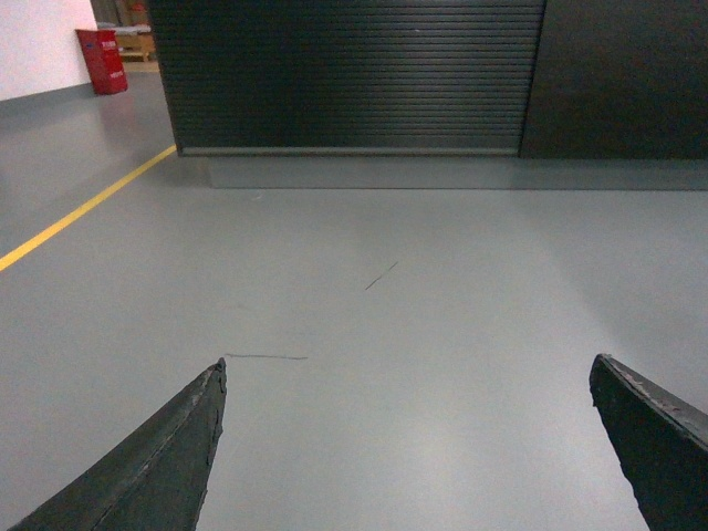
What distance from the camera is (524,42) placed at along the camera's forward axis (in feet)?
5.058

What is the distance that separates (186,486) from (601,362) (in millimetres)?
87

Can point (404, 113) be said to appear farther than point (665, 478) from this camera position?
Yes

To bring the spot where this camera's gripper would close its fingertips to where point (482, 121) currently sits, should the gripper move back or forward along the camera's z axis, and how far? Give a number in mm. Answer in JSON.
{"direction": "forward", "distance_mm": 1570}

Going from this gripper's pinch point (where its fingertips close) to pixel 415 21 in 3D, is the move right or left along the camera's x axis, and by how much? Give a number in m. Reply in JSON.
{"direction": "right", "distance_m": 0.175}

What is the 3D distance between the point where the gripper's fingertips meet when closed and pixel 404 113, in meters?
1.707

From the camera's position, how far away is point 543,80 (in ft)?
5.075

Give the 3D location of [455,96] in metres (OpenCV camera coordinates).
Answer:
(0.341, -0.656, 1.630)

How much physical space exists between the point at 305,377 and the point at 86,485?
2.927ft

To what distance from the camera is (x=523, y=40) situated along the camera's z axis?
60.55 inches

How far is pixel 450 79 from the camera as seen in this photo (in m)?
1.614

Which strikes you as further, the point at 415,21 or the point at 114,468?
the point at 415,21

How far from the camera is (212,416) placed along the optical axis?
9.1 cm

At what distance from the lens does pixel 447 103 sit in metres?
1.645

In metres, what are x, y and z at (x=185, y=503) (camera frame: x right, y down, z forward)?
(-0.032, 0.042, 0.082)

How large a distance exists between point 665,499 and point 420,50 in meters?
1.731

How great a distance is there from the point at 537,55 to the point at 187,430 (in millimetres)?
1759

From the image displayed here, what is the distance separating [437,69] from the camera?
1.608 meters

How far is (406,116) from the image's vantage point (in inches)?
66.36

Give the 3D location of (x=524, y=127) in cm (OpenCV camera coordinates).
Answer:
(60.1, -54.8, 164.6)

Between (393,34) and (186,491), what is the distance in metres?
1.725

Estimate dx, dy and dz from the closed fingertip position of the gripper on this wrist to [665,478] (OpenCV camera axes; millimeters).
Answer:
(42, 11, -26)

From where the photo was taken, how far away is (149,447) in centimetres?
7.3

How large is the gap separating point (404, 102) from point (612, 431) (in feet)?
5.629
